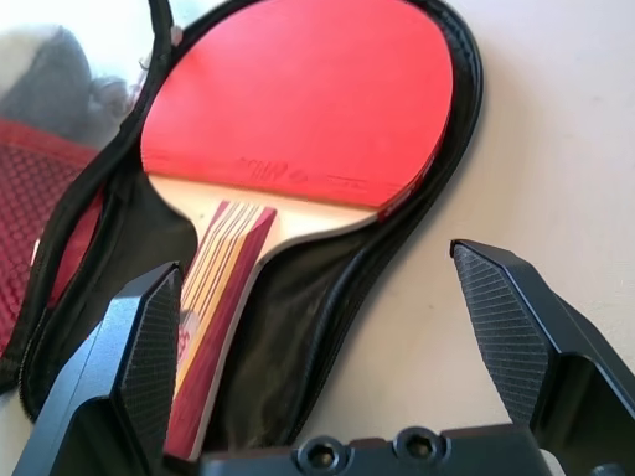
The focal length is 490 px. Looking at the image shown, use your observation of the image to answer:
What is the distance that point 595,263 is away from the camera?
18.0 cm

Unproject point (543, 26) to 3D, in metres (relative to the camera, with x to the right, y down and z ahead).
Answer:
(0.112, -0.104, 0.239)

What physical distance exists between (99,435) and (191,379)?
0.095 metres

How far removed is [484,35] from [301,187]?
0.419 feet

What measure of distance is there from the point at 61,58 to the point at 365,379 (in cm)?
21.8

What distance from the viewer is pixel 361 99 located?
22.6cm

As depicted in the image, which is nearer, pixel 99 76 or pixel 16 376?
pixel 16 376

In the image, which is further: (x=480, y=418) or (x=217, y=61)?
(x=217, y=61)

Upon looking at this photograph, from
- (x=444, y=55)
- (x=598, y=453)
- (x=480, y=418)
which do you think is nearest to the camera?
(x=598, y=453)

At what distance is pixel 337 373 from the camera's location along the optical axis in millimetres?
182

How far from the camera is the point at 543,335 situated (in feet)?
0.258

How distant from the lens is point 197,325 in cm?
18.0

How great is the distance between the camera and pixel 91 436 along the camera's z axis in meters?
0.077

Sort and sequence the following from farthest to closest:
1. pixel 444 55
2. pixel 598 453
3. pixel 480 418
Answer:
pixel 444 55
pixel 480 418
pixel 598 453

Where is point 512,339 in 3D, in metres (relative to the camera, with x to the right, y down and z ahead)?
(0.036, 0.019, 0.089)

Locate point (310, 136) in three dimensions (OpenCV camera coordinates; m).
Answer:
(-0.003, -0.046, 0.222)

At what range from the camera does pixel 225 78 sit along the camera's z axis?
9.91 inches

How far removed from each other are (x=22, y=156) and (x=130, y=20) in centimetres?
13.6

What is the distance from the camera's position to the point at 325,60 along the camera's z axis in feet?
0.797

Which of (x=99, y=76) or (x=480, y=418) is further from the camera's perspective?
(x=99, y=76)

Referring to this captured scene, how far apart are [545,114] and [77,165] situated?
0.217 metres

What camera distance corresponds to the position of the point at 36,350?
0.200 metres

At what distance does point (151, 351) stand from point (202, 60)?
204mm
